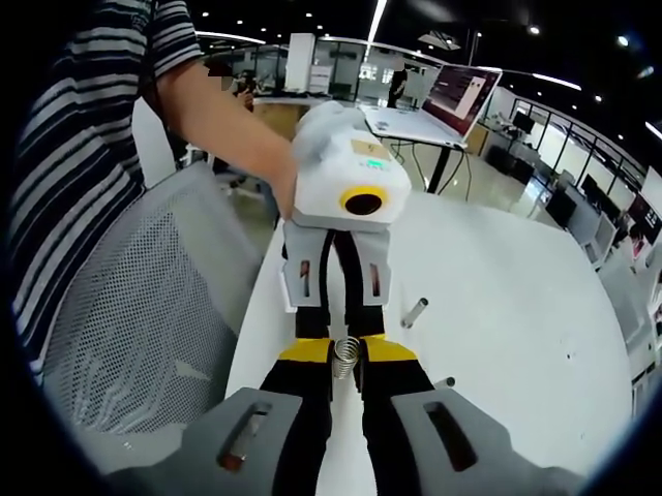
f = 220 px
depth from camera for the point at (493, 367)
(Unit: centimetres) Around 21.7cm
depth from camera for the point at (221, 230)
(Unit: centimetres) Around 24.5cm
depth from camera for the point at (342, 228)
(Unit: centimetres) Around 16.1cm
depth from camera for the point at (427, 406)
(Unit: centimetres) Around 4.8cm
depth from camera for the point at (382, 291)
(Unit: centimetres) Around 16.1cm
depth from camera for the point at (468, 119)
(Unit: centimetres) Around 42.9cm
